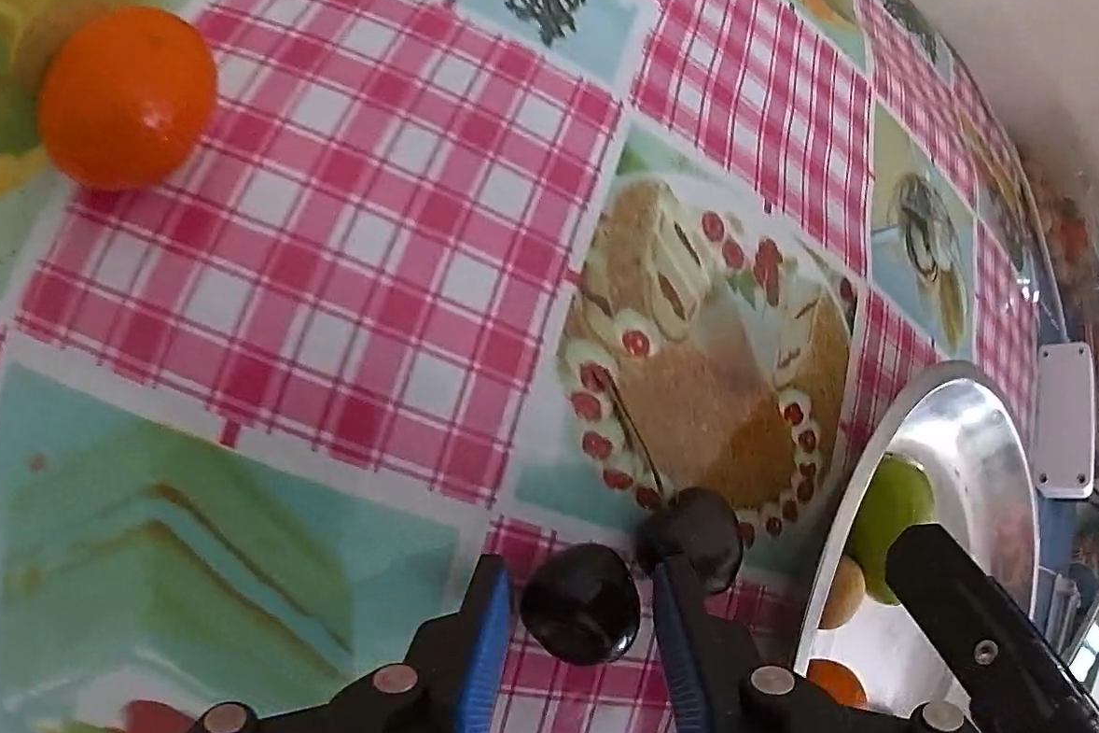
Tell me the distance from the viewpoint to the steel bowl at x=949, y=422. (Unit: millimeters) 218 mm from the camera.
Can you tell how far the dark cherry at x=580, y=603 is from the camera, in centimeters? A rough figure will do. It's roughly 12 cm from the lens.
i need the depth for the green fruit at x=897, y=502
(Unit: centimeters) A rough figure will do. The camera is 17 cm from the green fruit at x=897, y=502.
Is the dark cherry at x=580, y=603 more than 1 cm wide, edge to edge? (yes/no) Yes
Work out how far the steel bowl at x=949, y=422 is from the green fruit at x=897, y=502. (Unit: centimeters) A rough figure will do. Roughly 9 cm in a straight line.
